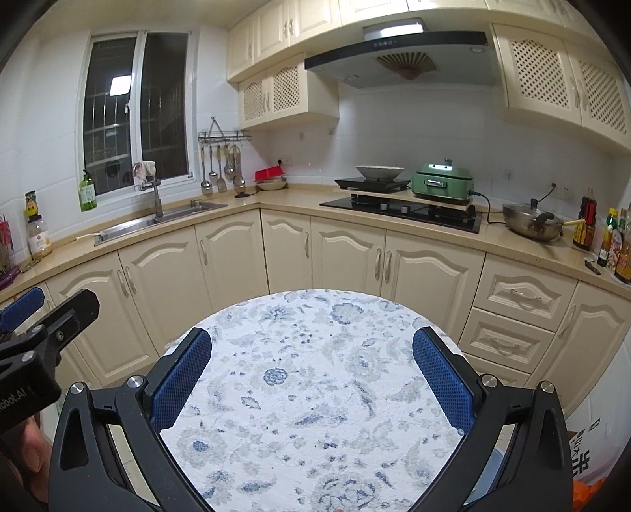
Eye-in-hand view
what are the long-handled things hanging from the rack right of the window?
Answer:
Cooking utensils
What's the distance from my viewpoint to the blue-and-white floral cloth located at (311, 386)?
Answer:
about 34.0 cm
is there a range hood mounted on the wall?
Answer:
Yes, there's a range hood on the wall.
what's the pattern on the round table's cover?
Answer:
It has a blue and grey floral print on white.
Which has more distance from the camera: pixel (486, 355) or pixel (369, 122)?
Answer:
pixel (369, 122)
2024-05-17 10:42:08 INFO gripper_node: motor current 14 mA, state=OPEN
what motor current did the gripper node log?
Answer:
14 mA
